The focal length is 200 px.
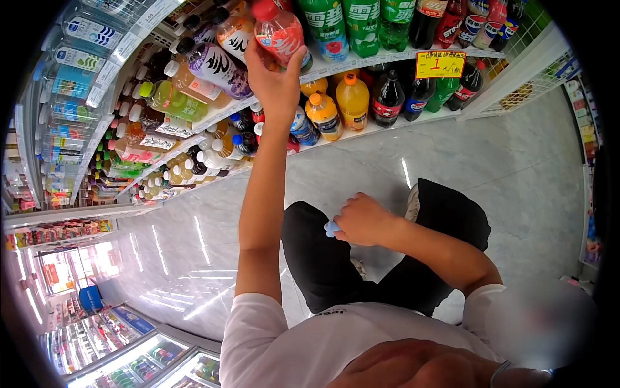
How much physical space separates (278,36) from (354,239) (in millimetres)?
347

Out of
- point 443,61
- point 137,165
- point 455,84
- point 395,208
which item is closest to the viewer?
point 443,61

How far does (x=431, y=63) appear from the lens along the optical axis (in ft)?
0.986

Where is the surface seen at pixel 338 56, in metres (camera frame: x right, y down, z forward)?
(0.065, -0.268, 0.308)

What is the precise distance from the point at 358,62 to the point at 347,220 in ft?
1.042

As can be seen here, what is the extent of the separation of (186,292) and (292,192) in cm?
115.0

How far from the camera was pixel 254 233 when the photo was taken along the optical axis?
33.0 centimetres

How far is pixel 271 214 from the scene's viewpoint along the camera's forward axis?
33.5 centimetres

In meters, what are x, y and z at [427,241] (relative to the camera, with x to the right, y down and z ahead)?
(0.191, 0.071, 0.261)

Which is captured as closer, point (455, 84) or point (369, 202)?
point (369, 202)

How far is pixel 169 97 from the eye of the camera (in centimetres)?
29.5

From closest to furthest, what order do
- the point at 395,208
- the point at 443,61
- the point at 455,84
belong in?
1. the point at 443,61
2. the point at 455,84
3. the point at 395,208

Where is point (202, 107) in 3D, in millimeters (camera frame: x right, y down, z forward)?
(-246, -213, 400)

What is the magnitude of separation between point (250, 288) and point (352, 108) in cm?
51.4

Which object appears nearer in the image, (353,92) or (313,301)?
(353,92)

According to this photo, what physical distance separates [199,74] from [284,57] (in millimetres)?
148

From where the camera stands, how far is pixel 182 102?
13.11 inches

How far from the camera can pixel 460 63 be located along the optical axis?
0.273 meters

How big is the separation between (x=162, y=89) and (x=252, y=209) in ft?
1.055

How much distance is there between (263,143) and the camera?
300 mm

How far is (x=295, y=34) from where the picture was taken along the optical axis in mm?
203

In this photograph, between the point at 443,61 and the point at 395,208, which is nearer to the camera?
the point at 443,61

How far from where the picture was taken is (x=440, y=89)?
0.443 meters
